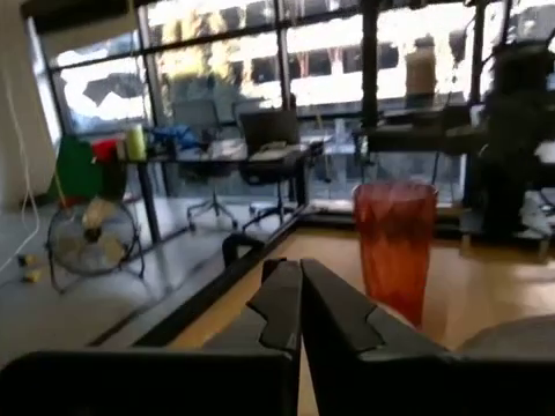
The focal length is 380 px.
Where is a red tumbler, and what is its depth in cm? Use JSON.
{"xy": [393, 203], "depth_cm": 39.0}
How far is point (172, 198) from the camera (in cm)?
415.1
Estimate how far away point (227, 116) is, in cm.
355.5
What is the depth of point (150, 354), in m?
0.036
